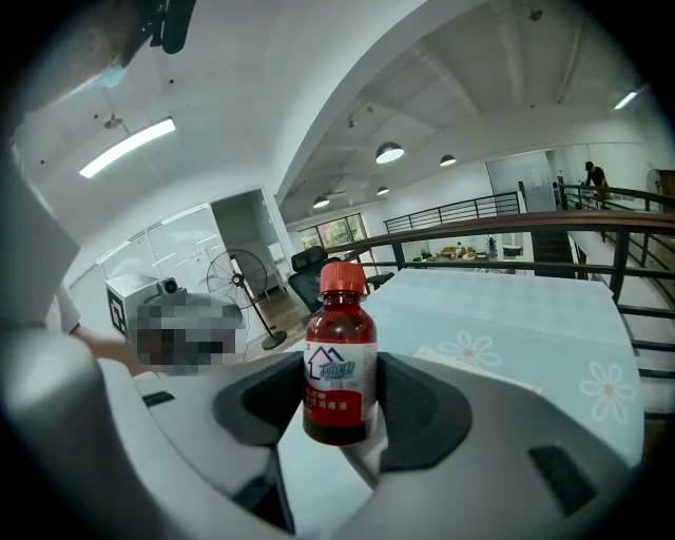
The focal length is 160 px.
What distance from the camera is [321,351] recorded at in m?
0.077

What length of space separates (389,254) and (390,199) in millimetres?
2821

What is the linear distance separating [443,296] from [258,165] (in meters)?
3.199

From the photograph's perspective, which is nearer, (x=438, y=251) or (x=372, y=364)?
(x=372, y=364)

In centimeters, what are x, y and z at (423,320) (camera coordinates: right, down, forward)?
(28.6, 16.3, 50.0)

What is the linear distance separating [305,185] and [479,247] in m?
6.253

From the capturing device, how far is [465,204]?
450.6 cm

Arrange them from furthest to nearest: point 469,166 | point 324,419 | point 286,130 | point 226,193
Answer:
1. point 469,166
2. point 226,193
3. point 286,130
4. point 324,419

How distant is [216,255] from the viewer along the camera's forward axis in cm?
208.6

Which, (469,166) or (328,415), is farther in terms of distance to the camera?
(469,166)

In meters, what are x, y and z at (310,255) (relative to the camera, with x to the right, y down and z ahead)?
(-0.277, -0.160, 1.472)

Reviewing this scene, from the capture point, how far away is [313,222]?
18.877 ft

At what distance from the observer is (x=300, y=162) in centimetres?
175.1

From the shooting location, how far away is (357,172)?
5430 millimetres

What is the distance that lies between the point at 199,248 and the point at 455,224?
2.997 meters

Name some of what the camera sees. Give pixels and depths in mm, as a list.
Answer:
- bottle (341,354): 74 mm

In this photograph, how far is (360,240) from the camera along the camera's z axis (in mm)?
1442

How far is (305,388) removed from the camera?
0.080m
